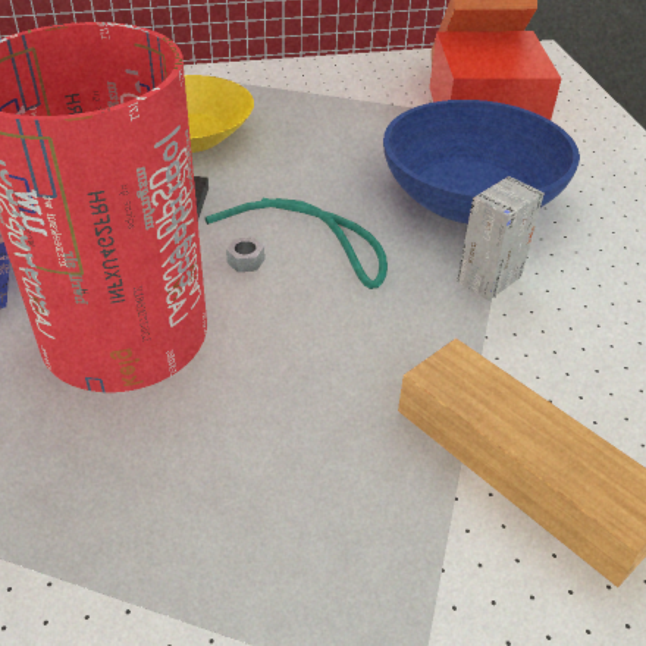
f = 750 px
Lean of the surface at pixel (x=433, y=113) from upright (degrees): 15
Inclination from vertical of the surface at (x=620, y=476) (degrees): 90
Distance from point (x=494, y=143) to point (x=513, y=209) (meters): 0.201
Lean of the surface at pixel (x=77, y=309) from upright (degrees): 0
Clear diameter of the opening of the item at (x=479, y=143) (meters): 0.149
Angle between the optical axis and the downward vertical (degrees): 46
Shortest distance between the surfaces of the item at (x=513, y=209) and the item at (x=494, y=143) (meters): 0.014
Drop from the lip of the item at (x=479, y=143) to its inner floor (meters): 0.044
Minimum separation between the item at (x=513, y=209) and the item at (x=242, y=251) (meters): 0.147
